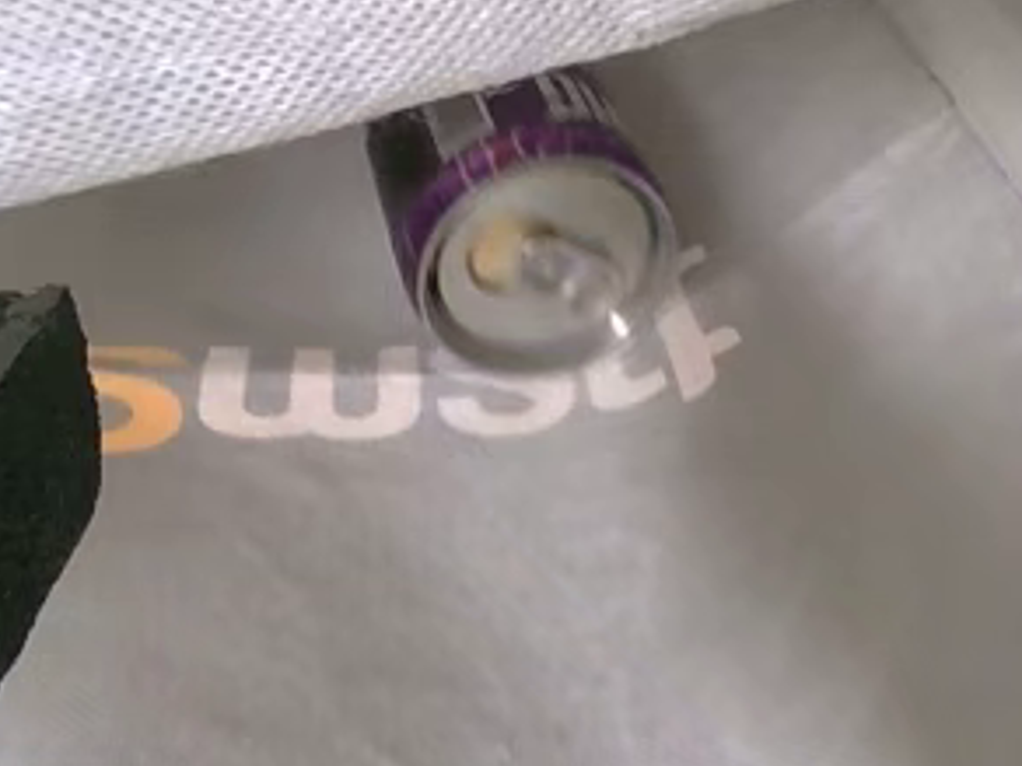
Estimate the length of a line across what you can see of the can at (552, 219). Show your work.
Physical span: about 5.6 cm
Edge pixels: (400, 262), (660, 190)
Span in the image = sqrt((660 - 400)^2 + (262 - 190)^2) = 270 px
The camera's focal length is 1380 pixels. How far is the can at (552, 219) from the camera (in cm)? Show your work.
Depth = focal length * physical span / span in the image = 1380 * 5.6 / 270 = 28.6 cm
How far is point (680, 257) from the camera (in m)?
0.31
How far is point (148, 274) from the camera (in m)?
0.34
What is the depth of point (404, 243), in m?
0.28
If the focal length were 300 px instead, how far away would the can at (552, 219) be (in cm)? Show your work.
Depth = focal length * physical span / span in the image = 300 * 5.6 / 270 = 6.2 cm
